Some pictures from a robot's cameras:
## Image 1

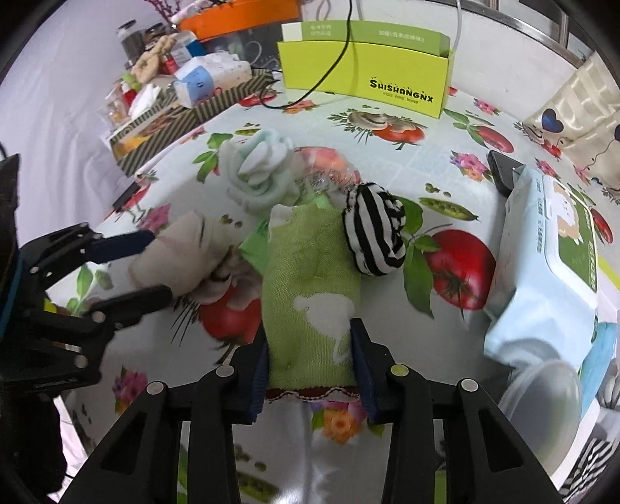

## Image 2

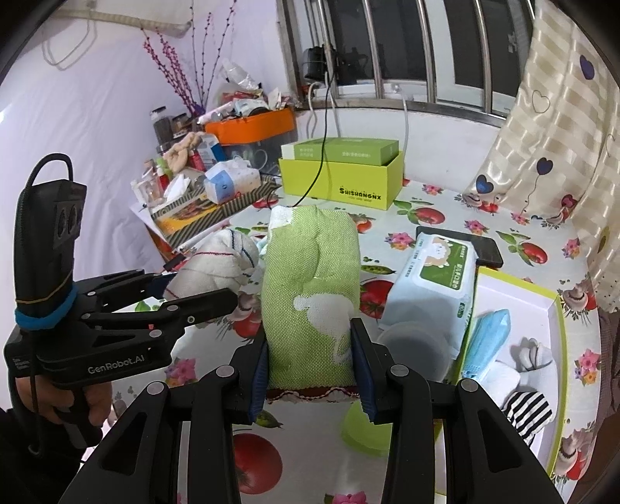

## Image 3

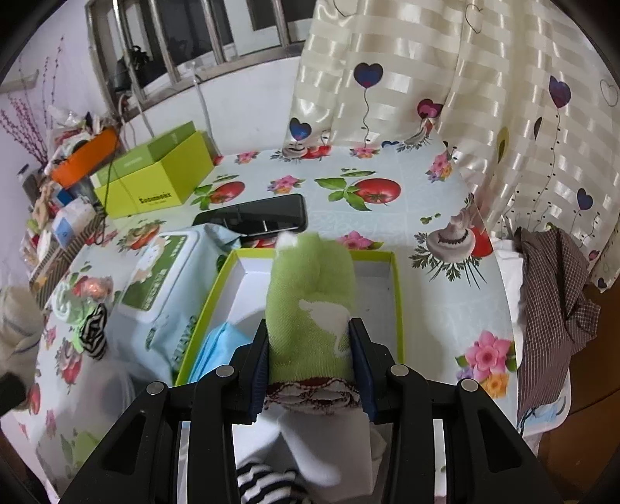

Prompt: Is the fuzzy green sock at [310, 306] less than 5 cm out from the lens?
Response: nope

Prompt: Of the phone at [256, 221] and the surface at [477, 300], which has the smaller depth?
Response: surface at [477, 300]

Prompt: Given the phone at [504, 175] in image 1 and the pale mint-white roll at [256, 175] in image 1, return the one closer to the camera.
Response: pale mint-white roll

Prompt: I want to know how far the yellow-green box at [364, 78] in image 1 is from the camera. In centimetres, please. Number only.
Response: 25.9

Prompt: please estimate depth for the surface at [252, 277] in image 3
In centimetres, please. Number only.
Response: 23.7

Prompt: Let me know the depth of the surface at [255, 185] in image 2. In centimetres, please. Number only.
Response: 63.3

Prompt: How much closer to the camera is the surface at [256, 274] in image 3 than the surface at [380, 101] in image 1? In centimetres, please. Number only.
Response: 4.4

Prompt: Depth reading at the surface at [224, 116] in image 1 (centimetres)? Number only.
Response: 30.5

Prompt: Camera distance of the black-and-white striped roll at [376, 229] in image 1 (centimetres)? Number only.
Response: 11.8

